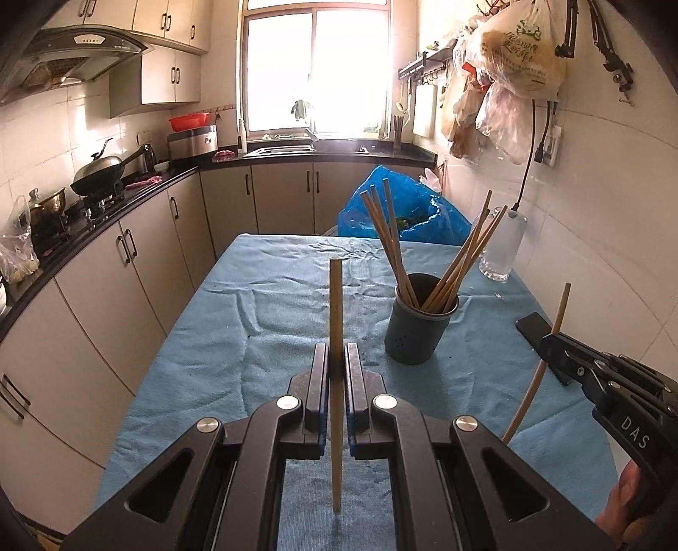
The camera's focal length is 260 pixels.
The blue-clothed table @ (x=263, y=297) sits seventeen inches from the camera.
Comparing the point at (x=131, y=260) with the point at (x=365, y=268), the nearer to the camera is the point at (x=365, y=268).
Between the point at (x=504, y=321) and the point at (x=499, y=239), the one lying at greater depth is the point at (x=499, y=239).
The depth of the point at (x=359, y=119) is sixty-eight inches.
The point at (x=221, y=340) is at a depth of fourteen inches.
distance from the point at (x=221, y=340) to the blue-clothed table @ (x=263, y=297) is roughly four inches
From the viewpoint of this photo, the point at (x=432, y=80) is forty-five inches away.
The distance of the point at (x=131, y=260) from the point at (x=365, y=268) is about thirty-nine inches.
